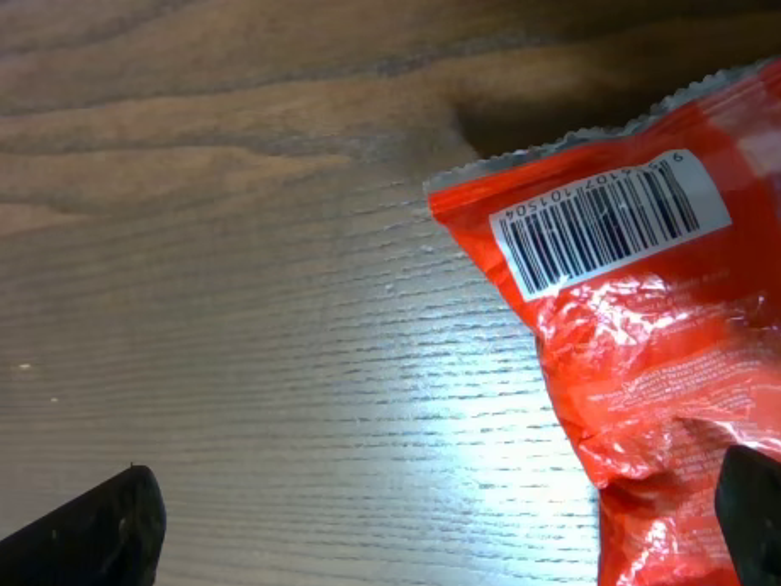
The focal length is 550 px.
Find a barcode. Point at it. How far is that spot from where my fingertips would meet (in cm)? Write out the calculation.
Where the fingertips would meet: pixel (425, 505), depth: about 9.5 cm
Barcode: pixel (622, 214), depth: about 11.3 cm
Ahead = object depth - fingertip depth = 11.3 - 9.5 = 1.8 cm
Right of the fingertips: about 4.0 cm
Down from the fingertips: about -5.3 cm
Total distance = sqrt(ahead^2 + right^2 + down^2) = sqrt(1.8^2 + 4.0^2 + (-5.3)^2) = 6.9 cm
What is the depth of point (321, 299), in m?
0.175
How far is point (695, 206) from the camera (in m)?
0.108
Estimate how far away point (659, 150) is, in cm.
11.5
